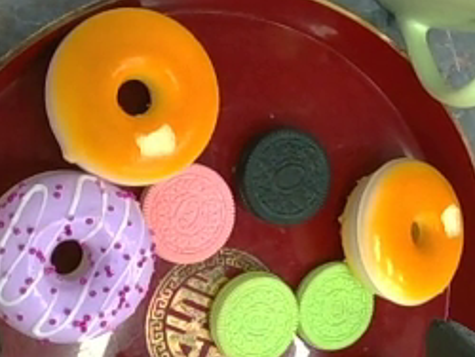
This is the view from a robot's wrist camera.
- Given the location of the purple donut near (63,206), what camera-frame translation (left/right, up/down, forward/back) would bring the orange donut near (130,88) to it?
a: left: 2.3 centimetres / up: 4.7 centimetres / back: 1.6 centimetres
b: left: 2.3 centimetres / down: 4.7 centimetres / back: 1.6 centimetres
c: right: 2.3 centimetres / up: 4.7 centimetres / back: 1.6 centimetres
d: right: 2.3 centimetres / down: 4.7 centimetres / back: 1.6 centimetres
- b
- if the fingers only open to 3 centimetres, is the orange donut near (130,88) too wide for them?
a: Yes
b: No
- a
